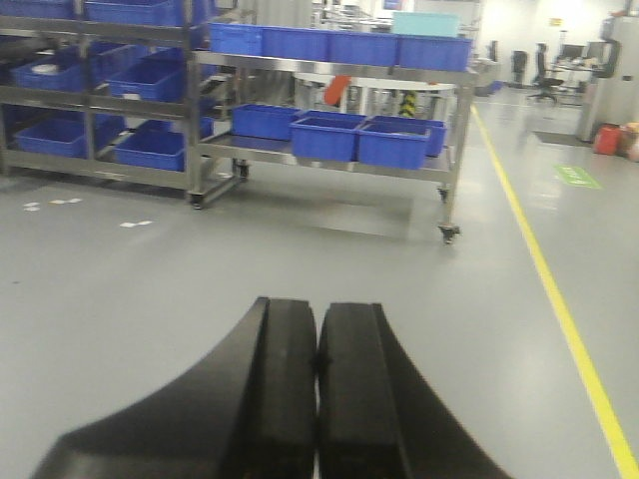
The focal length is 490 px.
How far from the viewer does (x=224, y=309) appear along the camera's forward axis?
1.879m

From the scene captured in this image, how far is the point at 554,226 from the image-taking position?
2.903 m

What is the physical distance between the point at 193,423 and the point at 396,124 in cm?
277.7

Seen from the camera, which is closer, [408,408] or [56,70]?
[408,408]

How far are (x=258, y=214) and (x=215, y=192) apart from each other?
12.17 inches

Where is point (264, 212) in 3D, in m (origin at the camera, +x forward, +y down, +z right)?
(2.861, -0.033, -0.254)

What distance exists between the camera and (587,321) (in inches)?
77.49

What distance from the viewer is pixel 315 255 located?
2374mm

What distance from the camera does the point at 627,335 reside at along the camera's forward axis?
189.0 cm

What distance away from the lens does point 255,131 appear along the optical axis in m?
2.820

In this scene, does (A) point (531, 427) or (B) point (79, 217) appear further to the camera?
(B) point (79, 217)

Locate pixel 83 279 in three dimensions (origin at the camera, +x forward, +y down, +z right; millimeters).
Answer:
(2046, 257, -925)

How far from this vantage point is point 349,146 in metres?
2.425

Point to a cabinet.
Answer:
(621, 85)

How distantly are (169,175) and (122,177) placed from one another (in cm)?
30.0

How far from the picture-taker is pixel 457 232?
8.297 feet

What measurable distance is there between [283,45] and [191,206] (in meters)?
1.030

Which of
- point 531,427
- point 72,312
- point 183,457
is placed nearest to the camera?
point 183,457
